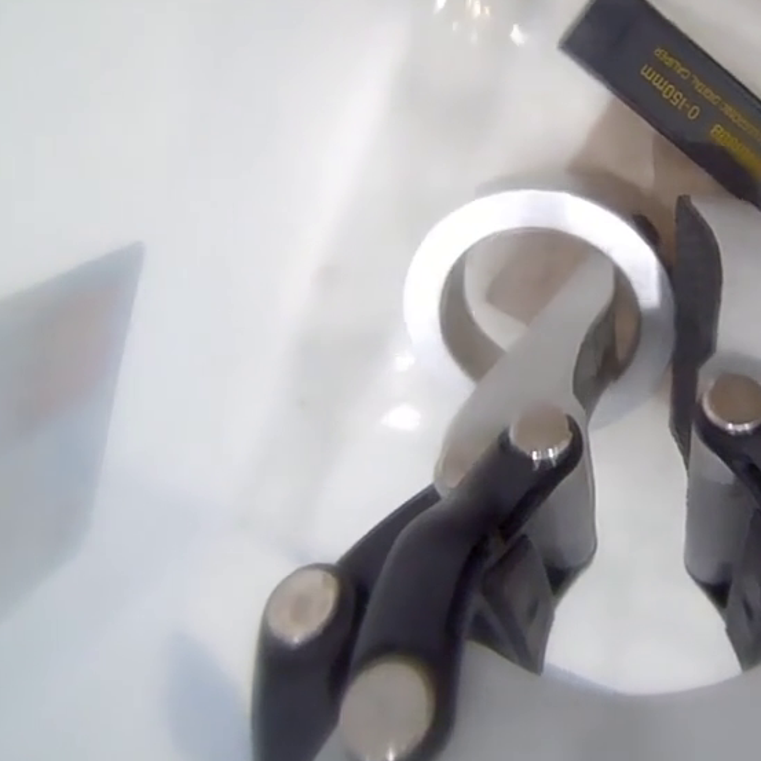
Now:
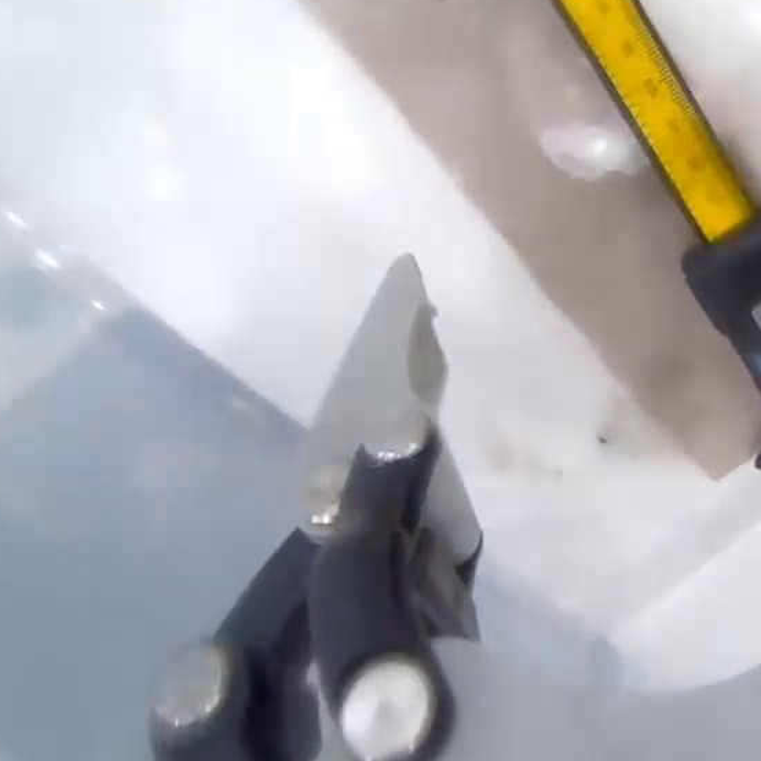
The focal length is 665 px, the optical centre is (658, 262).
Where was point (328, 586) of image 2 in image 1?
on the gripper
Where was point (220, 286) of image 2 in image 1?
[653, 658]
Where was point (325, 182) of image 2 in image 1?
hidden
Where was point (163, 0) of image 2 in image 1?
hidden
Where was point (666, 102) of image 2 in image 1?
out of view
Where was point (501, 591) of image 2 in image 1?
out of view
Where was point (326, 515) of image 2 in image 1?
on the gripper
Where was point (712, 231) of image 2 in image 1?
out of view
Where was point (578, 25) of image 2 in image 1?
out of view
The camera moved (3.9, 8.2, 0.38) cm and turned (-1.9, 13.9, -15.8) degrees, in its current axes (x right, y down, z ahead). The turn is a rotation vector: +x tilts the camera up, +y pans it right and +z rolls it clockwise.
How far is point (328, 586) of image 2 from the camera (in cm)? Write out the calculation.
Match in image 1: it moves with the camera, so can't triangulate
Depth ≈ 7.0 cm
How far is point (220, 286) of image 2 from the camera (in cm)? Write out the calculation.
Match in image 1: (653, 658)
Lens distortion: small
With the camera's turn undone = (653, 658) rotated by (1.9, -13.9, 15.8) degrees = (382, 609)
Parallax in y = 609 - 286 = 323 px
Pixels from centre = 609 - 262 = 347 px
Depth = (focal length * move down - pixels from centre * move ahead) / parallax = (665 * 8.2 - 347 * 0.38) / 323 = (5453 - 131.86) / 323 = 5321.14 / 323 = 16.5 cm
